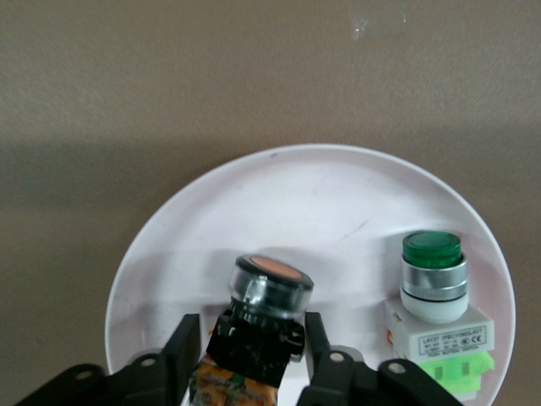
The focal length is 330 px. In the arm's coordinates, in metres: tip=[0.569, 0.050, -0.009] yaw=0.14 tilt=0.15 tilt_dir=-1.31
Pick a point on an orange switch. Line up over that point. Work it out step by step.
Orange switch: pixel (268, 284)
Where the gripper would land: (252, 330)
Gap right in the picture ≈ 0.009 m
Gap up in the picture ≈ 0.035 m
Picture right, in the arm's axes = (cos(yaw), sin(yaw)) = (cos(0.14), sin(0.14)) = (0.990, 0.140)
Picture up, in the arm's axes = (-sin(yaw), cos(yaw)) = (-0.140, 0.990)
Move = gap right × picture right + gap up × picture up = 0.009 × (0.990, 0.140) + 0.035 × (-0.140, 0.990) = (0.004, 0.036) m
Target = tip + move = (0.569, 0.050) + (0.004, 0.036) = (0.573, 0.086) m
Length of the move = √(0.004² + 0.036²) = 0.036 m
Already lined up (within 0.02 m)? 0.036 ≥ 0.02, so no
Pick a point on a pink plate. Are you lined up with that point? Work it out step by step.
Pink plate: pixel (297, 204)
Where the gripper would land: (252, 330)
Gap right in the picture ≈ 0.023 m
Gap up in the picture ≈ 0.064 m
Picture right, in the arm's axes = (cos(yaw), sin(yaw)) = (cos(0.14), sin(0.14)) = (0.990, 0.140)
Picture up, in the arm's axes = (-sin(yaw), cos(yaw)) = (-0.140, 0.990)
Move = gap right × picture right + gap up × picture up = 0.023 × (0.990, 0.140) + 0.064 × (-0.140, 0.990) = (0.014, 0.067) m
Target = tip + move = (0.569, 0.050) + (0.014, 0.067) = (0.583, 0.117) m
Length of the move = √(0.014² + 0.067²) = 0.068 m
Lined up (within 0.02 m)? 0.068 ≥ 0.02, so no
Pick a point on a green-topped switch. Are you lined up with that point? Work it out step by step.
Green-topped switch: pixel (431, 279)
Where the gripper would land: (252, 330)
Gap right in the picture ≈ 0.077 m
Gap up in the picture ≈ 0.036 m
Picture right, in the arm's axes = (cos(yaw), sin(yaw)) = (cos(0.14), sin(0.14)) = (0.990, 0.140)
Picture up, in the arm's axes = (-sin(yaw), cos(yaw)) = (-0.140, 0.990)
Move = gap right × picture right + gap up × picture up = 0.077 × (0.990, 0.140) + 0.036 × (-0.140, 0.990) = (0.071, 0.046) m
Target = tip + move = (0.569, 0.050) + (0.071, 0.046) = (0.640, 0.096) m
Length of the move = √(0.071² + 0.046²) = 0.085 m
Lined up (within 0.02 m)? 0.085 ≥ 0.02, so no
